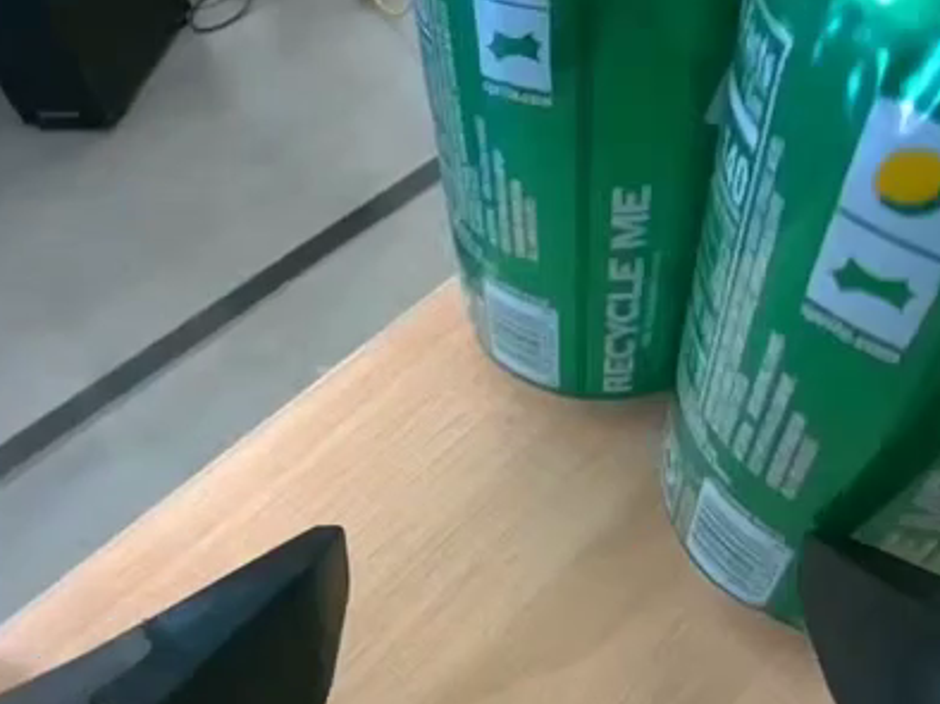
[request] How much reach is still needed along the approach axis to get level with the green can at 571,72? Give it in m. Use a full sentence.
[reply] In the pointing direction, the distance still to close between the jaws and the green can at 571,72 is 0.016 m.
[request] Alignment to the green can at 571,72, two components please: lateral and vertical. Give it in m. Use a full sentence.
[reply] Pointing the fingers straight at the green can at 571,72 calls for a shift of 0.001 m to the left and 0.065 m up.
